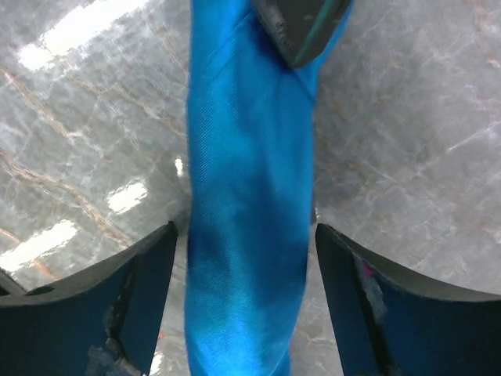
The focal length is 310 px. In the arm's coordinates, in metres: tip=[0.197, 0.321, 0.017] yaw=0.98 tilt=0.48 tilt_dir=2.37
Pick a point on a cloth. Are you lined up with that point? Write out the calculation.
Cloth: at (251, 105)
Going straight down, the gripper lands at: (245, 231)
Error right in the image ≈ 0.001 m
Error up in the image ≈ 0.062 m
Image right, in the arm's axes = (cos(yaw), sin(yaw)) = (cos(0.98), sin(0.98)) = (0.557, 0.830)
Image up, in the arm's axes = (-sin(yaw), cos(yaw)) = (-0.830, 0.557)
Move = error right × image right + error up × image up = 0.001 × (0.557, 0.830) + 0.062 × (-0.830, 0.557) = (-0.051, 0.035) m
New position = tip + move = (0.197, 0.321) + (-0.051, 0.035) = (0.146, 0.356) m
Distance to move = √((-0.051)² + 0.035²) = 0.062 m
Lined up (within 0.02 m)? 0.062 ≥ 0.02, so no
